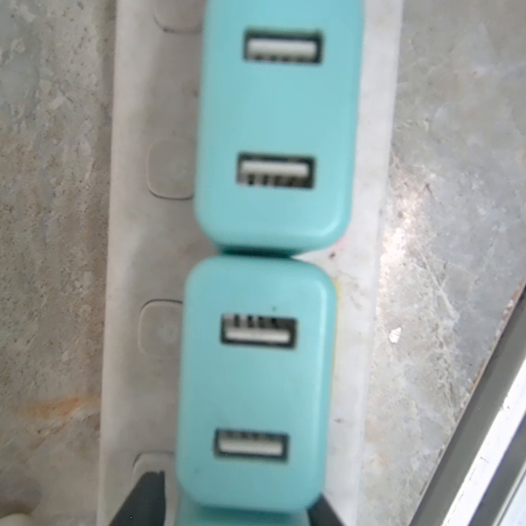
### Hey, how wide's the pale blue rounded socket block at (253, 382)?
Approximately 2.5 cm

### From the camera, how far is the pale blue rounded socket block at (253, 382)?
Approximately 6.3 cm

### Estimate the camera's range to the blue cube socket at (284, 23).
Approximately 5.9 cm

